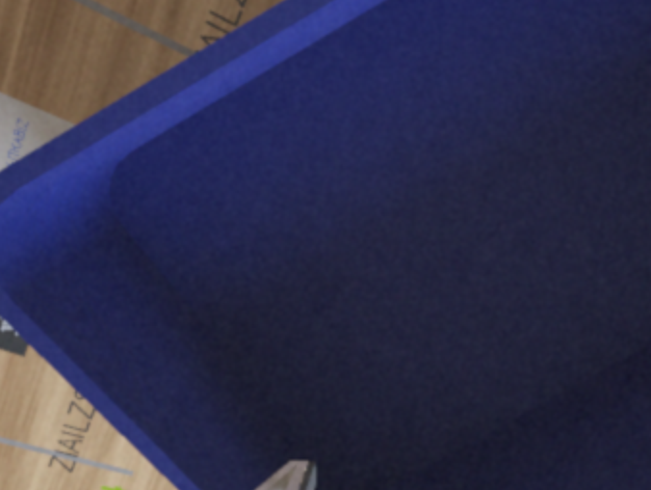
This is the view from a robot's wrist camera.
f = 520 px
the bin at 519,205 z distance from camera - 184 millimetres.
distance from camera to point 426,159 - 181 millimetres.
point 201,481 or point 586,357 farther away - Point 586,357.
point 551,433 distance from viewpoint - 192 millimetres.
distance between point 201,481 and the bin at 519,205 - 137 millimetres.
point 467,454 camera range - 212 millimetres.
depth reading for point 407,284 - 195 millimetres.
